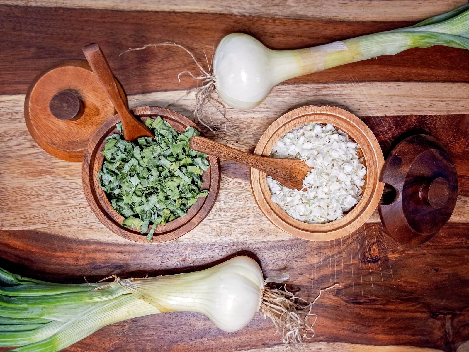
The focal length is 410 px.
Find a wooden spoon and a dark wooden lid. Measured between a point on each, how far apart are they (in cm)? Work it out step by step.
Wooden spoon: at (262, 164), depth ≈ 27.4 cm
Dark wooden lid: at (418, 189), depth ≈ 29.7 cm
Gap in the image plane ≈ 11.6 cm
Depth gap = 29.7 - 27.4 = 2.3 cm
Total distance = √(gap in the image plane² + depth gap²) = √(11.6² + 2.3²) = 11.8 cm
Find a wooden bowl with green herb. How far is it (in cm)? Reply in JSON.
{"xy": [149, 179], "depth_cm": 27.6}
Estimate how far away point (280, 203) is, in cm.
29.3
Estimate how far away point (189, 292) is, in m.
0.29
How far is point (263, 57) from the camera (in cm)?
28.7
